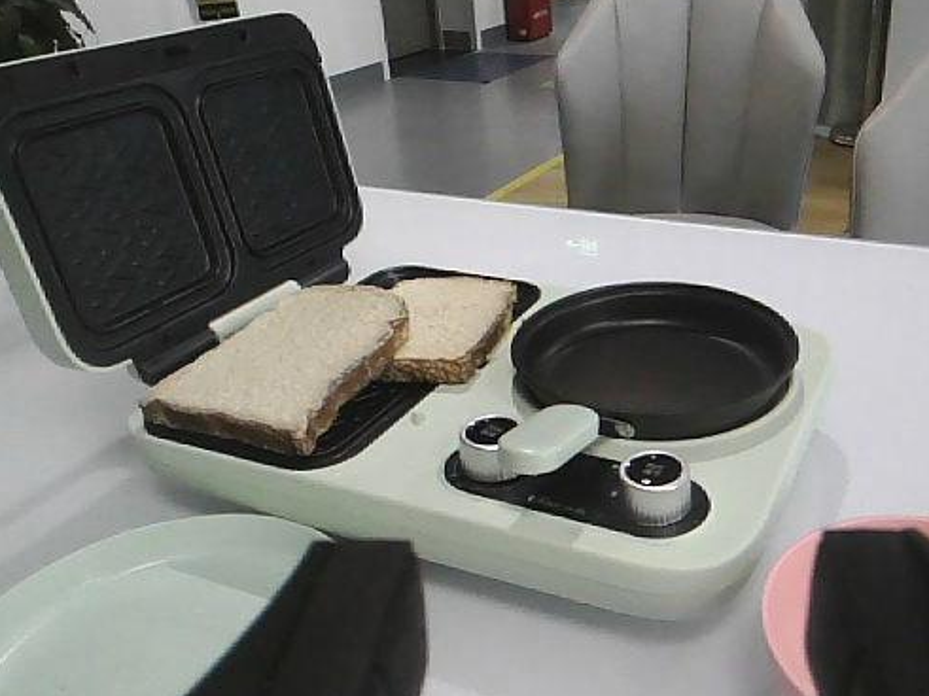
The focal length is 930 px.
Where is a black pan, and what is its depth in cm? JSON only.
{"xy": [672, 360], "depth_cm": 56.1}
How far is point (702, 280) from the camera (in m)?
0.808
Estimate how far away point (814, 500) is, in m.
0.527
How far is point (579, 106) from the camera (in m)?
1.720
